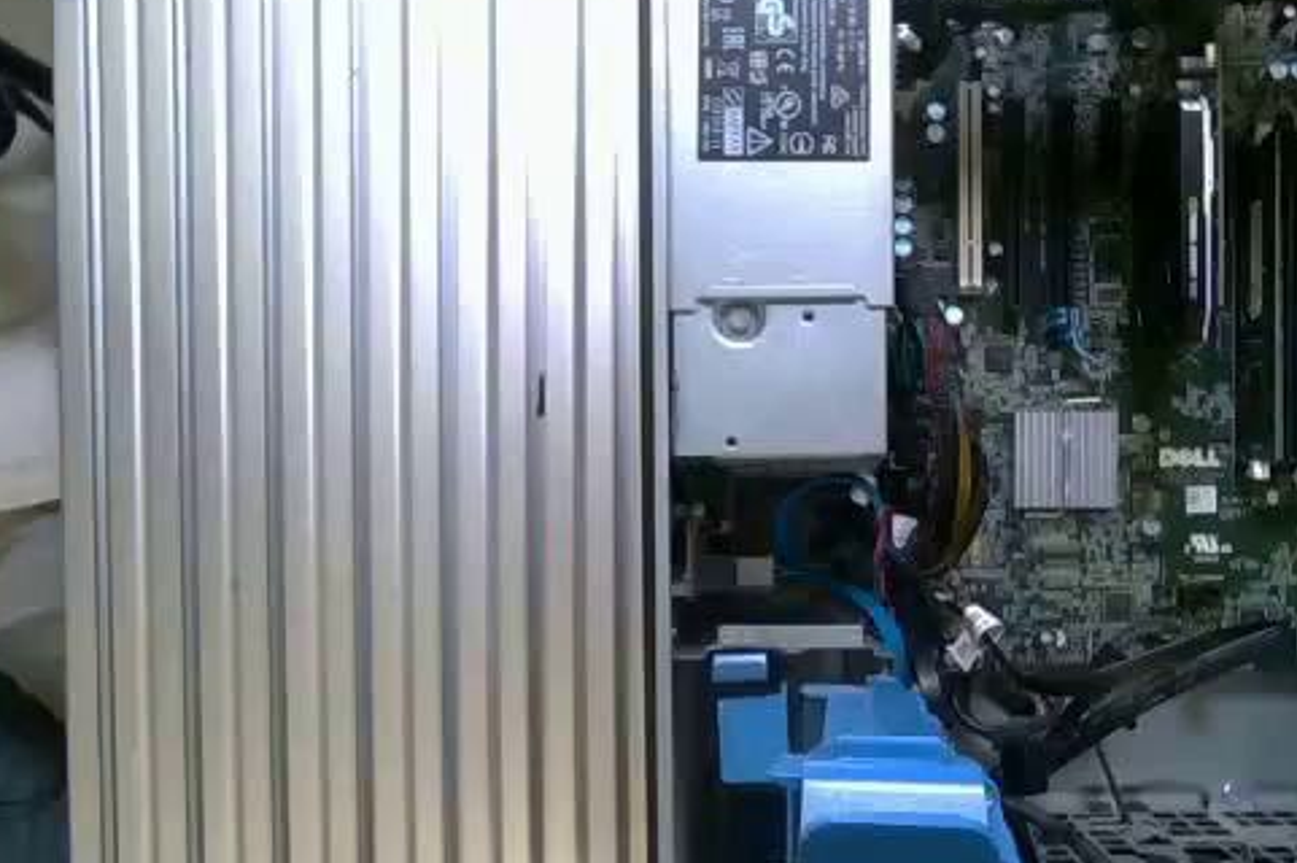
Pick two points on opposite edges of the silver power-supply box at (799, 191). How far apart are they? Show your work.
Real size ≈ 6.5 cm
Edges: (667, 191), (891, 191)
Apparent size = 891 − 667 = 224 px
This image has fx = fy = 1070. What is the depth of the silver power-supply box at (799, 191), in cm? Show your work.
Depth = focal length × real size / apparent size = 1070 × 6.5 / 224 = 31.0 cm
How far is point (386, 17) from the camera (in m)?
0.474
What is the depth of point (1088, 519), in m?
0.455
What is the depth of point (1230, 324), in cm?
44.9
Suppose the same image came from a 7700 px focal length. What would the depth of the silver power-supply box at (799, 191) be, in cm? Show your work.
Depth = focal length × real size / apparent size = 7700 × 6.5 / 224 = 223.4 cm
